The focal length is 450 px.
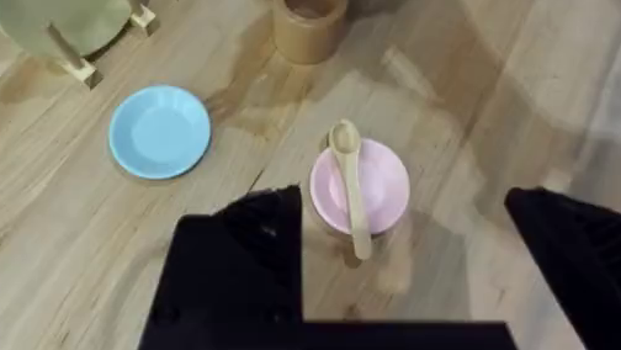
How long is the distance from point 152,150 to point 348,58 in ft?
0.606

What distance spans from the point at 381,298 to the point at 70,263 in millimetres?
233

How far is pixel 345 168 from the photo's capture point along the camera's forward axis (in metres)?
0.354

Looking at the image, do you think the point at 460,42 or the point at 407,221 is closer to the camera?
the point at 407,221

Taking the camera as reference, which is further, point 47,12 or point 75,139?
point 75,139

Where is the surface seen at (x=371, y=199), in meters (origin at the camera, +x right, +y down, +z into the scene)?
(0.048, 0.019, 0.358)

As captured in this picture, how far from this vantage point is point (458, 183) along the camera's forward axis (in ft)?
1.221

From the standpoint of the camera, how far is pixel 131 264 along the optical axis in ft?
1.096

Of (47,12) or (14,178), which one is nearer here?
(47,12)

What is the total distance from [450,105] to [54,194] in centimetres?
33.1

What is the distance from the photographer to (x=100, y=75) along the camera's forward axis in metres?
0.372

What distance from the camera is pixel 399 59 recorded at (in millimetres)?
399

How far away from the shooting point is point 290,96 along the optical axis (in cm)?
38.1

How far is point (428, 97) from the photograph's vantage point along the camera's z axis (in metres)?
0.391

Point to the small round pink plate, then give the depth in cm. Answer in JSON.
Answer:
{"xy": [376, 180], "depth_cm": 36.1}

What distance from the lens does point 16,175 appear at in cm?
34.5

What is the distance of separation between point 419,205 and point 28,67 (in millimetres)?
343

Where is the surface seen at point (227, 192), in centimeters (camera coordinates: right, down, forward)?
(-6.6, 1.4, 35.4)

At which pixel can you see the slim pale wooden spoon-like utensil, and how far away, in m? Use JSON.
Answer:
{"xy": [348, 185], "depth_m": 0.352}
